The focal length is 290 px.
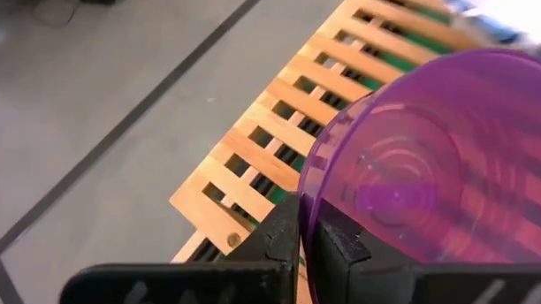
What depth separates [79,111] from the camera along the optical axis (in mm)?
1697

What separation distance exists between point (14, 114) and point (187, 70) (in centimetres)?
114.1

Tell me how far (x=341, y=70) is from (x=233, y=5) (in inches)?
71.28

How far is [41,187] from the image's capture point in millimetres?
1539

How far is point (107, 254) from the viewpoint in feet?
4.34

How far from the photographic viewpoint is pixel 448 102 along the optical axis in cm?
12.5

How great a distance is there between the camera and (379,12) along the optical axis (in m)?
0.23

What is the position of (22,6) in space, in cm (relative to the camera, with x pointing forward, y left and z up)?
(219.6, 188.0, 110.2)

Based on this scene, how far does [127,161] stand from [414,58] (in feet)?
5.08

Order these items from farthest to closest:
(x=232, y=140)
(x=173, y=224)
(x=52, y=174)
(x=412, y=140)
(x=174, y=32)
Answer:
(x=174, y=32)
(x=52, y=174)
(x=173, y=224)
(x=232, y=140)
(x=412, y=140)

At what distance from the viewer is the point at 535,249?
0.12 metres

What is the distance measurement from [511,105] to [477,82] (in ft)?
0.06

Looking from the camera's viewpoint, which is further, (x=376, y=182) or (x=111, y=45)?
(x=111, y=45)

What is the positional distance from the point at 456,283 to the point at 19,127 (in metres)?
2.30

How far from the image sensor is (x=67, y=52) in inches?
75.30

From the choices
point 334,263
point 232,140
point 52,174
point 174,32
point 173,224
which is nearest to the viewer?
point 334,263

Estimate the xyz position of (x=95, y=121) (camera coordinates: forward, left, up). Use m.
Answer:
(1.643, 0.998, 0.174)

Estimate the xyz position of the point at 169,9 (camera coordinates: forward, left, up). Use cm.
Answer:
(189.1, 66.7, 94.1)

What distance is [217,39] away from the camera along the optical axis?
5.608 ft

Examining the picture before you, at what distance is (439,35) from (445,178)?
0.13 metres

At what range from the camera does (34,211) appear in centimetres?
148.8

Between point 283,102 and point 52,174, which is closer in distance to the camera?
point 283,102

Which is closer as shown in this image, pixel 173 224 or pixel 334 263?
pixel 334 263
